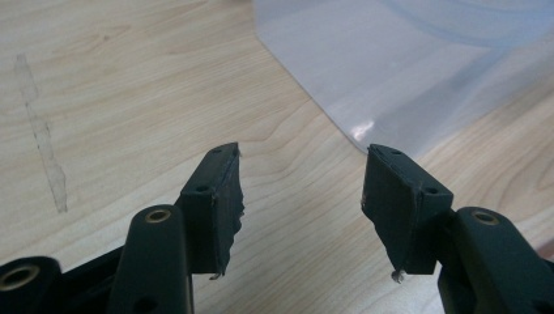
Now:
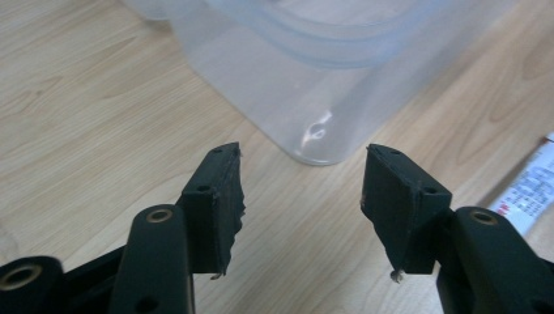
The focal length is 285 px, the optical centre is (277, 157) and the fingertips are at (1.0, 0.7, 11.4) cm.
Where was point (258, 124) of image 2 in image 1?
[323, 107]
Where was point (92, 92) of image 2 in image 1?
[158, 45]
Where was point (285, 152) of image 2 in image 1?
[349, 140]
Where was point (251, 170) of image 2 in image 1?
[311, 152]
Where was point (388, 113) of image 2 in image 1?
[464, 121]
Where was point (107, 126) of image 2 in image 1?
[169, 81]
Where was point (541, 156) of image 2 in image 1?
out of view
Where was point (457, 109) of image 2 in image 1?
[543, 131]
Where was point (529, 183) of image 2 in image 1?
out of view
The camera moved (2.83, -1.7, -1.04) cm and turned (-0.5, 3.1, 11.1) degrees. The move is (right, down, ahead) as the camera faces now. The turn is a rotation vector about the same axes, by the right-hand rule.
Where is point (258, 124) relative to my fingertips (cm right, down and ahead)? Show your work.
Same point in image 1: (323, 107)
Lens distortion: small
With the camera's turn undone = (323, 107) rotated by (0.5, -3.1, -11.1) degrees = (297, 98)
Shift in x = 297 − 258 = 39 px
Pixels from centre = 297 − 277 = 20 px
Depth = (focal length × move right − pixels from centre × move ahead) ÷ shift = (285 × 2.83 − 20 × (-1.04)) ÷ 39 = (806.55 − (-20.8)) ÷ 39 = 827.35 ÷ 39 = 21.2 cm
Right of the camera = (x − centre x) × depth ÷ focal length = (258 − 277) × 21.2 ÷ 285 = -1.4 cm
Down from the camera = (y − centre y) × depth ÷ focal length = (124 − 157) × 21.2 ÷ 285 = -2.5 cm
From the fingertips = (right, down, depth) − fingertips = (-1.4, -2.5, 21.2) − (1.0, 0.7, 11.4) = (-2.4, -3.2, 9.8) cm
Between the fingers? no
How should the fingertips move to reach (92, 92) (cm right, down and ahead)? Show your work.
Same point in image 1: (158, 45)
Lens distortion: small
With the camera's turn undone = (158, 45) rotated by (0.5, -3.1, -11.1) degrees = (119, 66)
Shift in x = 119 − 92 = 27 px
Pixels from centre = 119 − 277 = -158 px
Depth = (focal length × move right − pixels from centre × move ahead) ÷ shift = (285 × 2.83 − (-158) × (-1.04)) ÷ 27 = (806.55 − 164.32) ÷ 27 = 642.23 ÷ 27 = 23.8 cm
Right of the camera ≈ -15.6 cm
Down from the camera ≈ -5.5 cm
From the fingertips = (right, down, depth) − fingertips = (-15.6, -5.5, 23.8) − (1.0, 0.7, 11.4) = (-16.6, -6.2, 12.4) cm
Between the fingers? no
